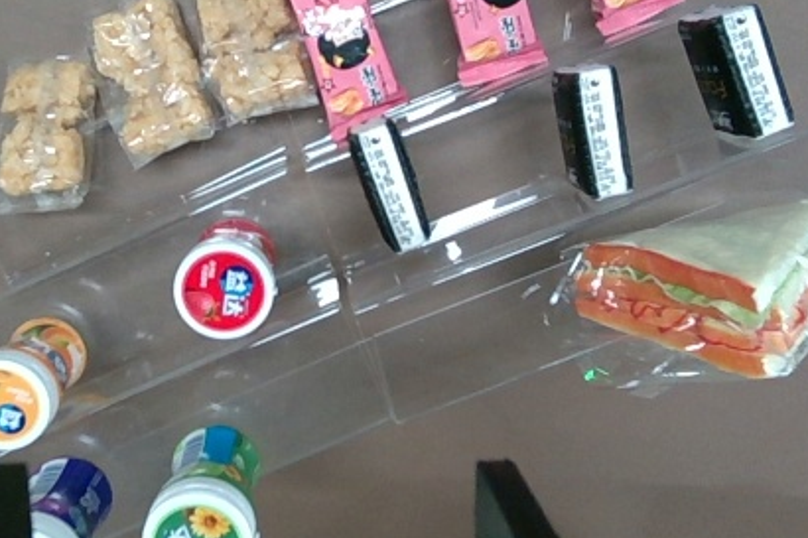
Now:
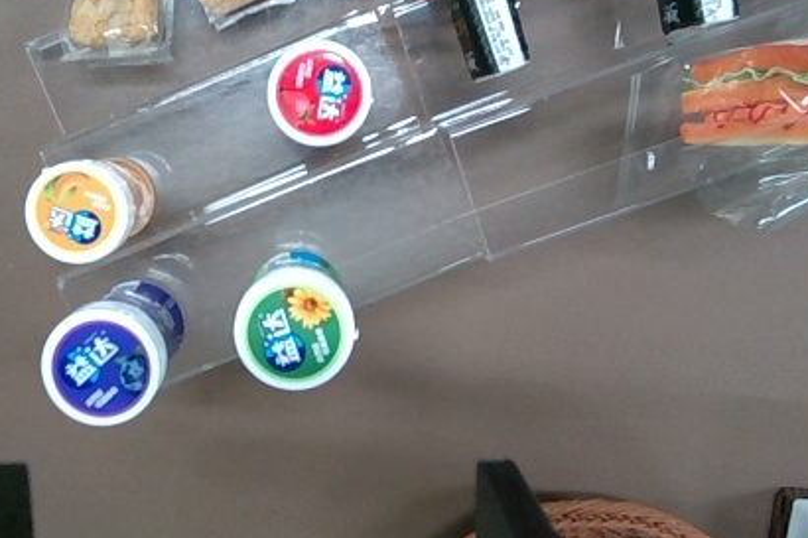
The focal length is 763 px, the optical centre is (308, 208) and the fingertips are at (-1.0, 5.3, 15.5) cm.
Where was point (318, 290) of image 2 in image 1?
[217, 508]
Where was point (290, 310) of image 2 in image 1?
[192, 527]
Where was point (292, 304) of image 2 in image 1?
[193, 521]
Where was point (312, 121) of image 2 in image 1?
[217, 317]
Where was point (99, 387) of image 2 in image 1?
out of view
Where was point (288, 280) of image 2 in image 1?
[189, 500]
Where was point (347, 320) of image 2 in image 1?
[245, 531]
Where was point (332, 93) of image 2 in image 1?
[235, 292]
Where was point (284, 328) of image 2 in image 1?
out of view
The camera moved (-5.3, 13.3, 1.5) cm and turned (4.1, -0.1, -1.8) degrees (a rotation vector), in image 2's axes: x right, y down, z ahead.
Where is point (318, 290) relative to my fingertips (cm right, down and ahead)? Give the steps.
Match in image 1: (217, 508)
Lens distortion: small
Without the rotation = (217, 508) rotated by (-4.1, 0.1, 1.8) degrees = (205, 570)
Parallax in y = 570 - 290 = 280 px
Pixels from centre = 570 - 208 = 362 px
Depth = (focal length × move down - pixels from centre × move ahead) / parallax = (763 × 13.3 - 362 × 1.5) / 280 = (10147.9 - 543) / 280 = 9604.9 / 280 = 34.3 cm
Right of the camera = (x - centre x) × depth / focal length = (318 - 308) × 34.3 / 763 = 0.4 cm
Down from the camera = (y - centre y) × depth / focal length = (290 - 208) × 34.3 / 763 = 3.7 cm
Offset = (right, down, depth) - fingertips = (0.4, 3.7, 34.3) - (-1.0, 5.3, 15.5) = (1.4, -1.6, 18.8) cm
Between the fingers? no
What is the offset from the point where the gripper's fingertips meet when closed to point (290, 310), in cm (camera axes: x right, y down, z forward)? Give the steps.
Match in image 1: (192, 527)
Lens distortion: small
Without the rotation = (192, 527) rotated by (-4.1, 0.1, 1.8) degrees = (178, 589)
Parallax in y = 589 - 310 = 279 px
Pixels from centre = 589 - 208 = 381 px
Depth = (focal length × move down - pixels from centre × move ahead) / parallax = (763 × 13.3 - 381 × 1.5) / 279 = (10147.9 - 571.5) / 279 = 9576.4 / 279 = 34.3 cm
Right of the camera = (x - centre x) × depth / focal length = (290 - 308) × 34.3 / 763 = -0.8 cm
Down from the camera = (y - centre y) × depth / focal length = (310 - 208) × 34.3 / 763 = 4.6 cm
Offset = (right, down, depth) - fingertips = (-0.8, 4.6, 34.3) - (-1.0, 5.3, 15.5) = (0.2, -0.7, 18.8) cm
Between the fingers? no
